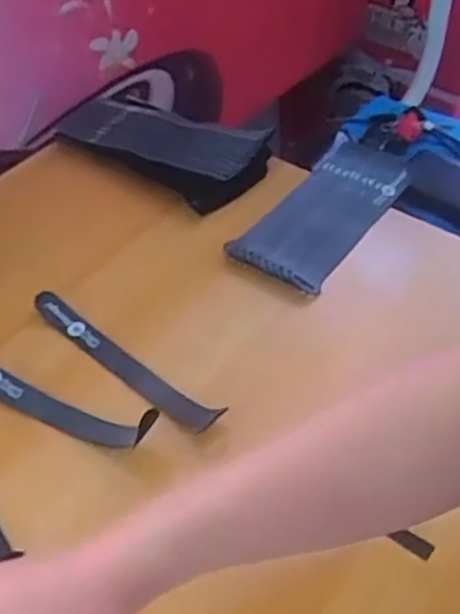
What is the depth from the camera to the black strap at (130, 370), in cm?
55.4
